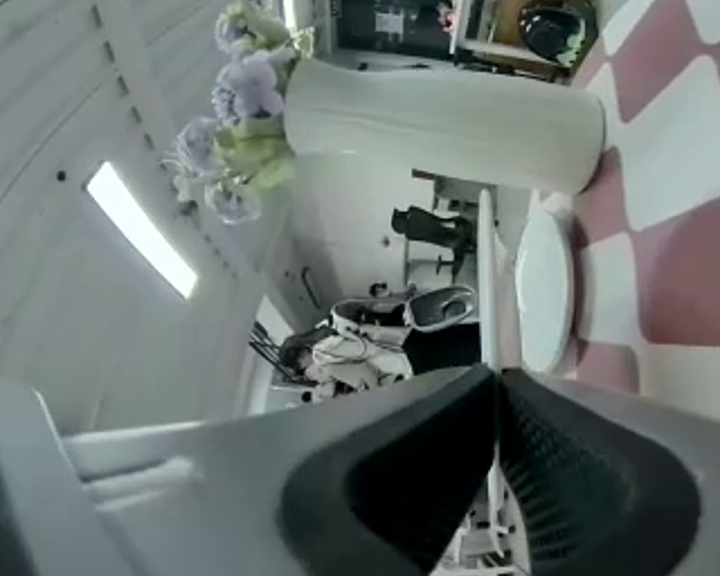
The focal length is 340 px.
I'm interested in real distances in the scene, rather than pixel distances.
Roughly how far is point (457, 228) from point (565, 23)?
2.39 meters

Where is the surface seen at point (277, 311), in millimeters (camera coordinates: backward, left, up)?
(-4938, 1096, -324)

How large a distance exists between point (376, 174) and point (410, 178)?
405mm

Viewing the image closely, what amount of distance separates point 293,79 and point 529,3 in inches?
74.06

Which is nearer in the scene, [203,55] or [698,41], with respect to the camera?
[698,41]

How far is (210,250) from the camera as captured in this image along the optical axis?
3595mm

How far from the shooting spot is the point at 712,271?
91 mm

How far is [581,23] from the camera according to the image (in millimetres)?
1086

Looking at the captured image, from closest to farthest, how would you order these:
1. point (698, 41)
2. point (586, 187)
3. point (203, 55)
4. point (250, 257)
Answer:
1. point (698, 41)
2. point (586, 187)
3. point (203, 55)
4. point (250, 257)

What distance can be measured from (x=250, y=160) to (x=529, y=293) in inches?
10.82

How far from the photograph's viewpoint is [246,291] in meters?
4.18

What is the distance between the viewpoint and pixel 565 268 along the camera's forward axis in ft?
0.72

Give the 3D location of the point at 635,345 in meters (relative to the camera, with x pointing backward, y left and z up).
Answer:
(-0.150, -0.145, -0.041)

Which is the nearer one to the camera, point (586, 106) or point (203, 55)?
point (586, 106)

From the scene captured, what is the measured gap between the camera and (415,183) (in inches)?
155.54

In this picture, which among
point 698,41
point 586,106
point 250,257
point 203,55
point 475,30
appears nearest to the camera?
point 698,41

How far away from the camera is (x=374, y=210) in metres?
4.49

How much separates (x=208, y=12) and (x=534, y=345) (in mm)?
3585

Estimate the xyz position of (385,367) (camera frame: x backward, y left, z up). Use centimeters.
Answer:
(-214.0, -14.0, -47.9)

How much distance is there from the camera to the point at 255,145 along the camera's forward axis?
239 mm

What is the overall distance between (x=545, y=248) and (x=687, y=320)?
17.0cm

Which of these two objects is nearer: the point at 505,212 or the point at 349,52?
the point at 505,212

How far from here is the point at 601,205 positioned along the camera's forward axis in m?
0.19
